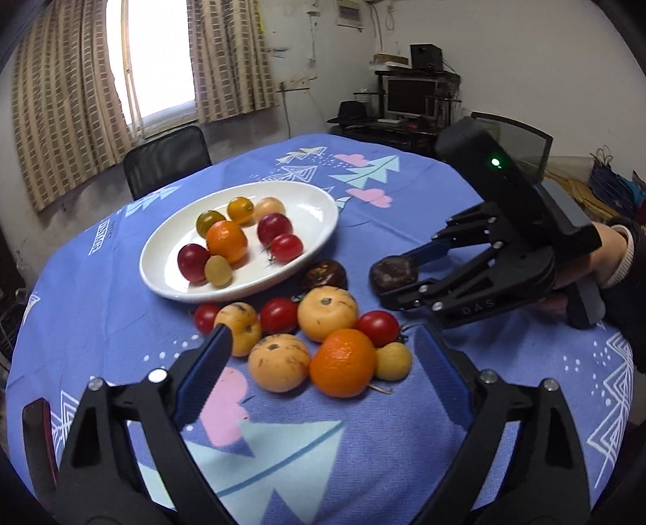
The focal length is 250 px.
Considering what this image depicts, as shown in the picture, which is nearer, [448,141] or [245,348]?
[448,141]

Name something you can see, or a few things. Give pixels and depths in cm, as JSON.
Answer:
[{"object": "black chair", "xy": [168, 160], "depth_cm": 93.3}, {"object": "white plate", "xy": [319, 210], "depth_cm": 32.0}, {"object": "monitor", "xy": [410, 95], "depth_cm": 140.2}]

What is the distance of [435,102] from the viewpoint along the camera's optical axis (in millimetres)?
1243

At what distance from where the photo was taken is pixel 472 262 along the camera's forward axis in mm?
146

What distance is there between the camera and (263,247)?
0.28 metres

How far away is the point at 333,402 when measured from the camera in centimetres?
14.4

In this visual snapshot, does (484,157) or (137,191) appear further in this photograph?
(137,191)

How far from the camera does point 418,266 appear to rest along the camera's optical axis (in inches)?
8.83

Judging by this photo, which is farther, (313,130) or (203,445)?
(313,130)

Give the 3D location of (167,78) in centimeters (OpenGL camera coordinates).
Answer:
(-82.8, 94.7, -86.5)

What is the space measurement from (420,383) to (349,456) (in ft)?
0.22

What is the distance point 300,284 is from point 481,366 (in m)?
0.18

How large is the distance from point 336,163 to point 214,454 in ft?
1.73

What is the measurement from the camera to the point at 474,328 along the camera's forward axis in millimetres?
169

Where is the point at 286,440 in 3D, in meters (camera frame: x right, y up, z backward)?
(-0.022, -0.115, -0.122)

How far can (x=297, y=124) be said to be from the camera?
4.813 ft

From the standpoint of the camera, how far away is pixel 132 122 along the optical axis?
84.3cm

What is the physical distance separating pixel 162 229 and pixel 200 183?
264mm
